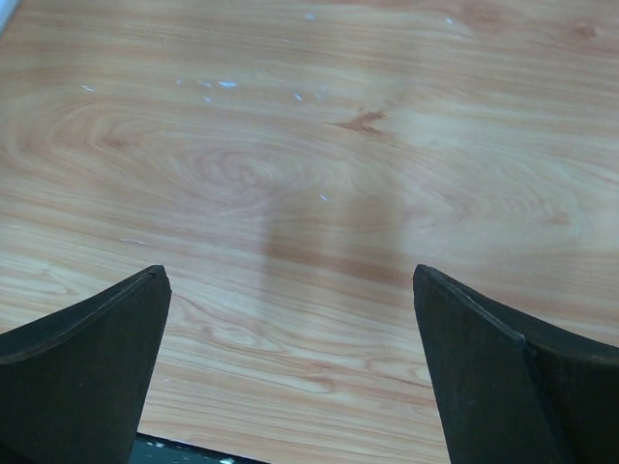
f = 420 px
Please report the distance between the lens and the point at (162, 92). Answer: 9in or so.
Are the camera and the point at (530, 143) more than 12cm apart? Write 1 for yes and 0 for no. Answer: 1
